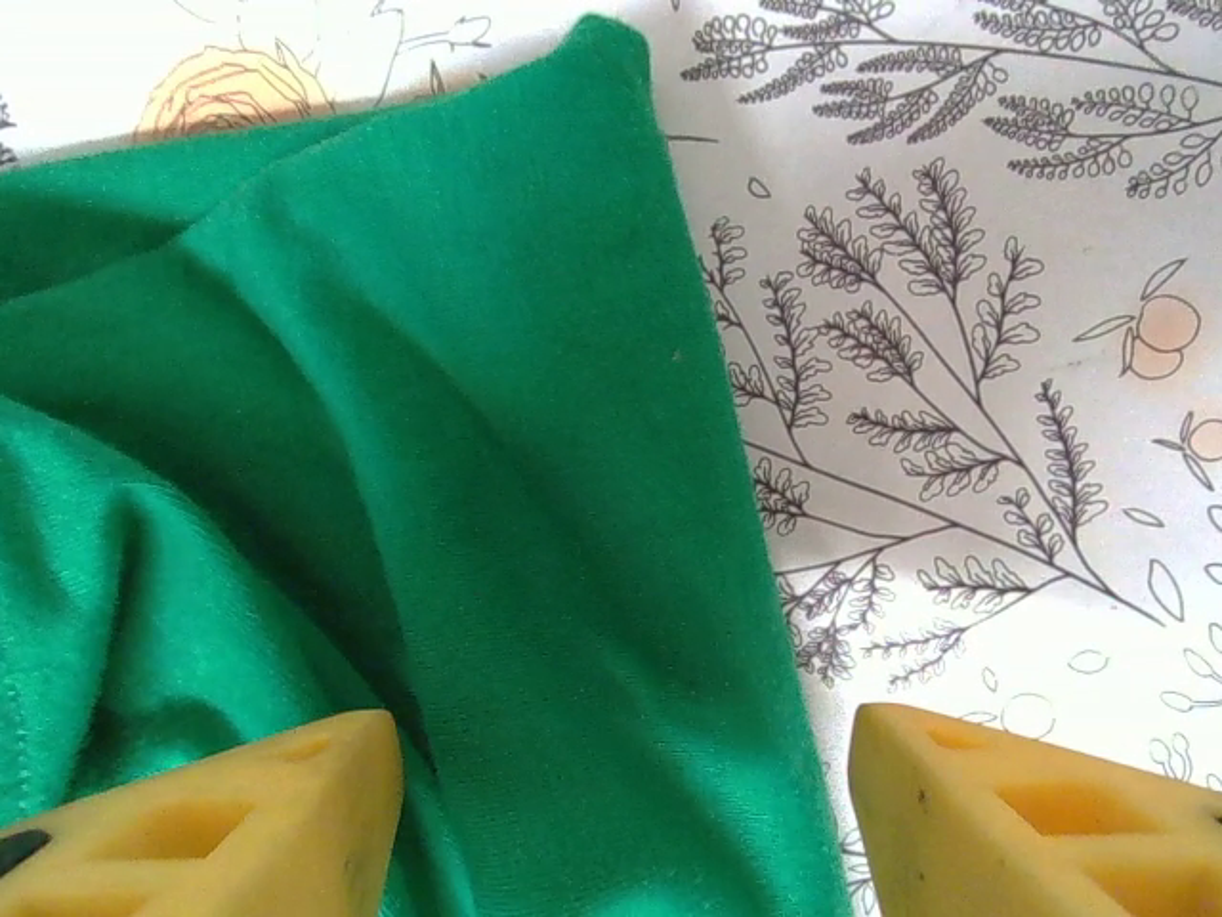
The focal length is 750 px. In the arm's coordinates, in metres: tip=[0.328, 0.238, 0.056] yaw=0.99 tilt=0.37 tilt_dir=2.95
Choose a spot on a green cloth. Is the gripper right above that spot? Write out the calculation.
Green cloth: pixel (367, 415)
Spot straight below the gripper: (642, 682)
Gap right in the picture ≈ -0.041 m
Gap up in the picture ≈ 0.040 m
Picture right, in the arm's axes = (cos(yaw), sin(yaw)) = (cos(0.99), sin(0.99)) = (0.549, 0.836)
Picture up, in the arm's axes = (-sin(yaw), cos(yaw)) = (-0.836, 0.549)
Move = gap right × picture right + gap up × picture up = -0.041 × (0.549, 0.836) + 0.040 × (-0.836, 0.549) = (-0.056, -0.012) m
New position = tip + move = (0.328, 0.238) + (-0.056, -0.012) = (0.272, 0.226) m
Length of the move = √((-0.056)² + (-0.012)²) = 0.057 m
Lined up (within 0.02 m)? 0.057 ≥ 0.02, so no
